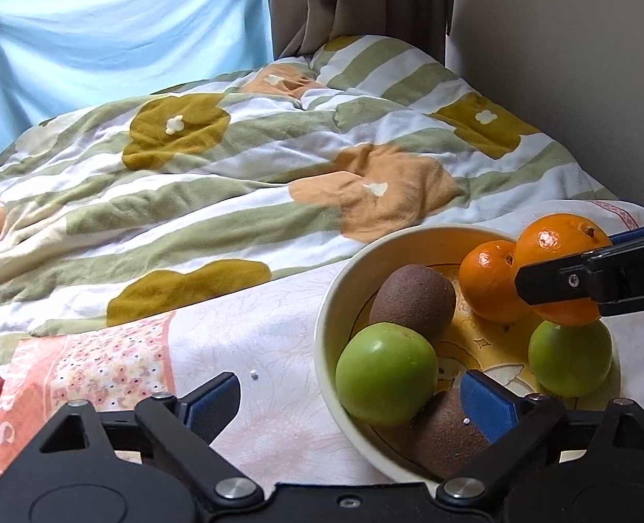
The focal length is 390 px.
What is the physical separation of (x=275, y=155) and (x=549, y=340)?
0.591 meters

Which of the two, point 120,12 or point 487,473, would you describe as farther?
point 120,12

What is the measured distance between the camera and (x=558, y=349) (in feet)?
0.612

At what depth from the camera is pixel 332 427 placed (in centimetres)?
21.2

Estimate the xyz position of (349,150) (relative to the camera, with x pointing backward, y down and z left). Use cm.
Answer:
(-70.1, -20.8, -4.9)

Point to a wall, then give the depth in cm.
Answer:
(615, 59), 61.4 cm

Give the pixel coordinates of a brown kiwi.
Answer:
[411,300]

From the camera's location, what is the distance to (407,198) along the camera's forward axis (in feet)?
1.998

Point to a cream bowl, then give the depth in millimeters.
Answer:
[335,302], 235 millimeters

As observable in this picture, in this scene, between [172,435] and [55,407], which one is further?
[55,407]

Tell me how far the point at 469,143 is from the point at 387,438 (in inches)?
27.54

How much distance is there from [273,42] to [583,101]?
3.037 feet

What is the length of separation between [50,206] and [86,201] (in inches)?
4.04

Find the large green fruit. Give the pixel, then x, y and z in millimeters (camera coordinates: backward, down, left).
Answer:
(386, 380), at (-182, 58, -31)

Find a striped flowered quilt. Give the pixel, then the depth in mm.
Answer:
(252, 178), 685 mm

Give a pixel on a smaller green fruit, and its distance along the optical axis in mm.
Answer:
(569, 358), 182 mm

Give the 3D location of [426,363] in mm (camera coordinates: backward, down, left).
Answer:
(-189, 52, -53)

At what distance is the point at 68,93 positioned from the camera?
1.034 metres

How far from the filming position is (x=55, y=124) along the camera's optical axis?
2.776 ft

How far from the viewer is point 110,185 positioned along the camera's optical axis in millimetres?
682

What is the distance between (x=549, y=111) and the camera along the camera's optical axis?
88.6 cm

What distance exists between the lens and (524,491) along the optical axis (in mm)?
52

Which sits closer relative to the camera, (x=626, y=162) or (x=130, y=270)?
(x=130, y=270)
